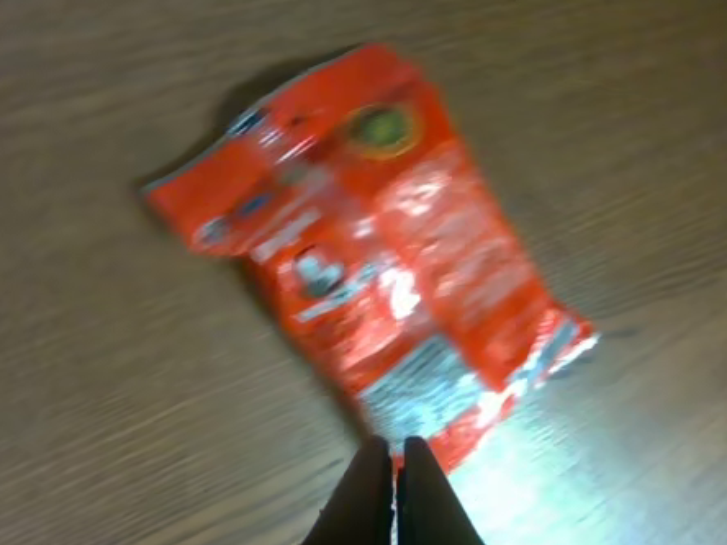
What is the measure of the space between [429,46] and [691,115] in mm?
181

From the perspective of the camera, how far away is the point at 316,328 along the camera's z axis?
0.631 feet

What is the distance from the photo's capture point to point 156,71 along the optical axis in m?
0.195

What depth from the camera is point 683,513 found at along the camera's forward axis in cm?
29.2

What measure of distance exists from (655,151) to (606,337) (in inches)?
4.43

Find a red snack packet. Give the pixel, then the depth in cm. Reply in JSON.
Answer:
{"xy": [382, 272], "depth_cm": 19.6}

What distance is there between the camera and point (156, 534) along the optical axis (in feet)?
0.623

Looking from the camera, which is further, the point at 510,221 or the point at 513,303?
the point at 510,221

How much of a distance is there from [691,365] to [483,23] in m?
0.224

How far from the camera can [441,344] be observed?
0.675 ft

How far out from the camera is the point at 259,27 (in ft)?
0.690

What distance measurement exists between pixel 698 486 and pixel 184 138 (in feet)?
1.076

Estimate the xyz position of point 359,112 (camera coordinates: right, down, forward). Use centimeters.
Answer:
(-0.1, -5.9, 19.6)

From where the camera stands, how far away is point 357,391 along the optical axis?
0.200m

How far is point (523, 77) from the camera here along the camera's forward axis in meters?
0.259

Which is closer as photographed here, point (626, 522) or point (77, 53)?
point (77, 53)

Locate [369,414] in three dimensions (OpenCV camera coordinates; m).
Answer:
(0.003, 0.055, 0.206)

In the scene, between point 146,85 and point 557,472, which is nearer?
point 146,85
